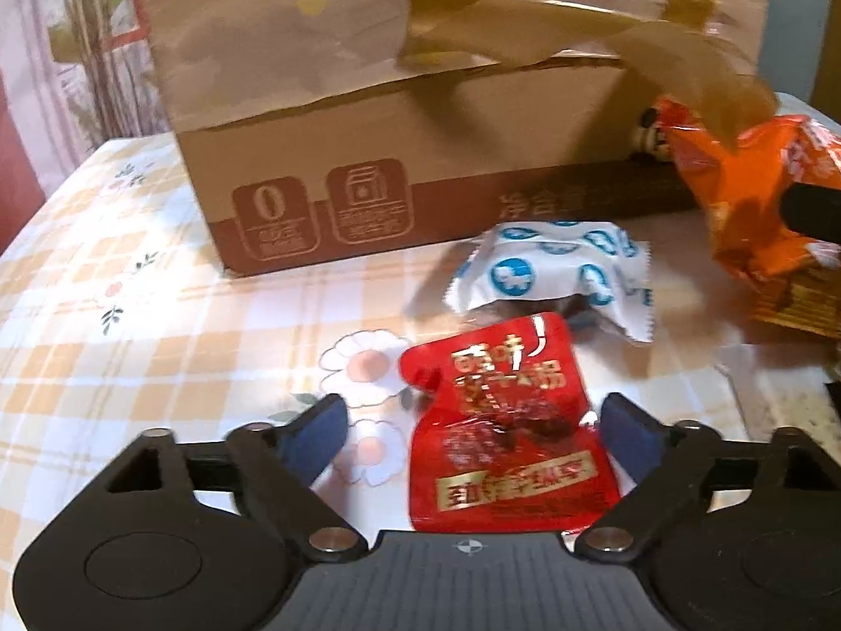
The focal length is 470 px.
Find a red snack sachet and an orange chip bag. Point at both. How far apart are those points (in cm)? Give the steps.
Red snack sachet: pixel (514, 430), depth: about 13.2 cm
Orange chip bag: pixel (816, 286), depth: about 13.6 cm
Difference across the image: about 12.1 cm
Depth difference = 13.6 - 13.2 = 0.4 cm
Total distance = sqrt(difference across the image^2 + depth difference^2) = sqrt(12.1^2 + 0.4^2) = 12.1 cm
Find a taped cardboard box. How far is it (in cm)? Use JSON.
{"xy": [333, 20], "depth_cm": 14.7}
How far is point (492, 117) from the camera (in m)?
0.192
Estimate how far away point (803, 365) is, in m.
0.145
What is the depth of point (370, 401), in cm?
16.9
